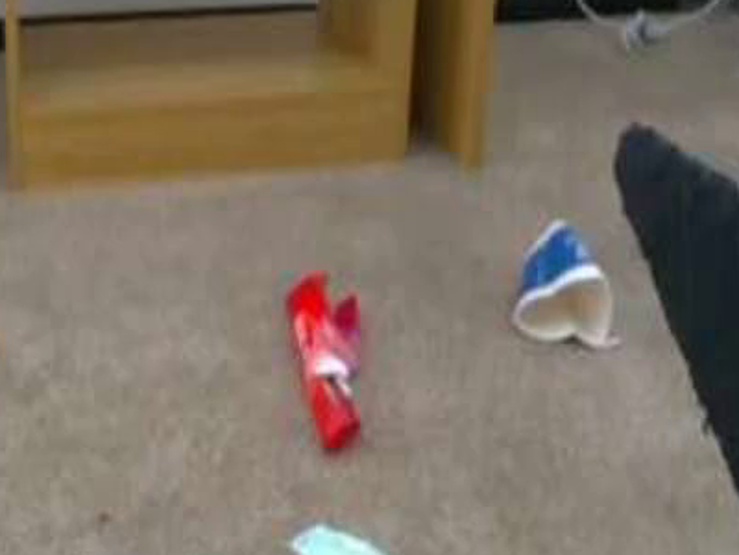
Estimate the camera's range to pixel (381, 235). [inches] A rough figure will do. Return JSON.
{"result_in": 46}
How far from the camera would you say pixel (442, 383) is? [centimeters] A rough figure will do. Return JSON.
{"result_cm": 93}
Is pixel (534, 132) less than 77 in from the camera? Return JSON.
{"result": true}
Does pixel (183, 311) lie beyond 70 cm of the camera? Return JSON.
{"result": true}
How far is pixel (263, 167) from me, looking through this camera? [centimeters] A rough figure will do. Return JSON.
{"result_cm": 130}
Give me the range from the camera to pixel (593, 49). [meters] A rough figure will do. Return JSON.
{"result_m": 1.93}
